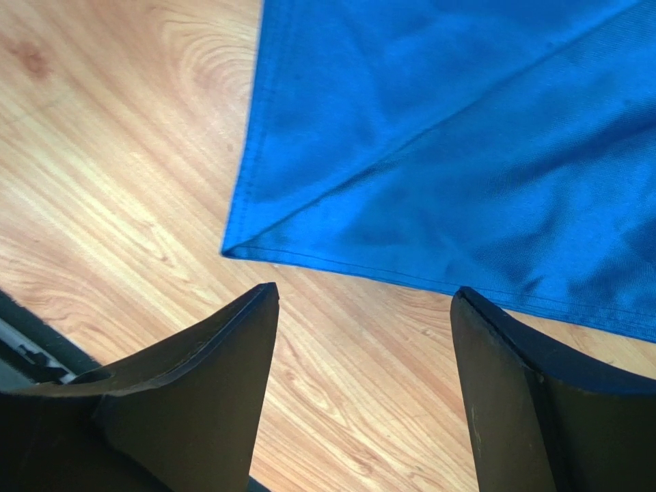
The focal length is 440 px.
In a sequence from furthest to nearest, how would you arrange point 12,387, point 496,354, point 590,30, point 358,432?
point 12,387
point 358,432
point 590,30
point 496,354

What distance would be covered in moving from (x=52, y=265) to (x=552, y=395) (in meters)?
0.245

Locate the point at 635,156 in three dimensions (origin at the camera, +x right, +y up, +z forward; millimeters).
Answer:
(125, 36, 169)

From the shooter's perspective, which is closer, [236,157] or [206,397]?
[206,397]

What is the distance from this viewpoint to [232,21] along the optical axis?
178 mm

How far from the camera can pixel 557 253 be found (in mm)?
188

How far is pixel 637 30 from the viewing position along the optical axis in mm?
153

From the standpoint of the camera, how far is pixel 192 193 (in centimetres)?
20.8

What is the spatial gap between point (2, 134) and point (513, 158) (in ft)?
0.754

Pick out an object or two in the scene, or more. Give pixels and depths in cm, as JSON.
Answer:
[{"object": "napkin", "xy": [547, 132], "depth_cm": 17.2}]

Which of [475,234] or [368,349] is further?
[368,349]

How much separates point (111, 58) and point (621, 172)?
21.9 cm

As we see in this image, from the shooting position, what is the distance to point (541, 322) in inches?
7.95

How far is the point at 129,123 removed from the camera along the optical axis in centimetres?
20.1

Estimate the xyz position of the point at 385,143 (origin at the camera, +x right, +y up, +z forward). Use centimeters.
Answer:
(2.4, 4.3, 18.4)

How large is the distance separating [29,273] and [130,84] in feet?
0.387

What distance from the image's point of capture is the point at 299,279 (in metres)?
0.215

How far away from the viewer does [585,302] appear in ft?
0.637
